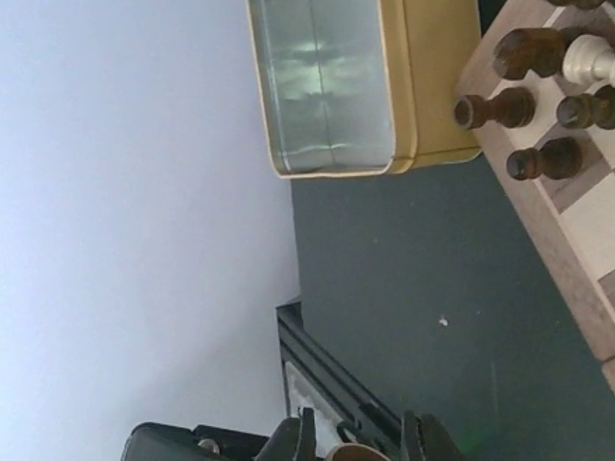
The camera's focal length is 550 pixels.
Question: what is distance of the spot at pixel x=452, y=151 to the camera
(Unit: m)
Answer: 0.28 m

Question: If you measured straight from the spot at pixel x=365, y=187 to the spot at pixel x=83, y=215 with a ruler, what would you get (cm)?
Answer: 31 cm

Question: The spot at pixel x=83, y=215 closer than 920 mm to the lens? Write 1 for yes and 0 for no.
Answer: 1

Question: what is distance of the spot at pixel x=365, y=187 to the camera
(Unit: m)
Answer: 0.42 m

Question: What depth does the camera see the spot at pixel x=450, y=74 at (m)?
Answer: 0.27 m

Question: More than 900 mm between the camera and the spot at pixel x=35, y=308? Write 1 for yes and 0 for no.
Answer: 0

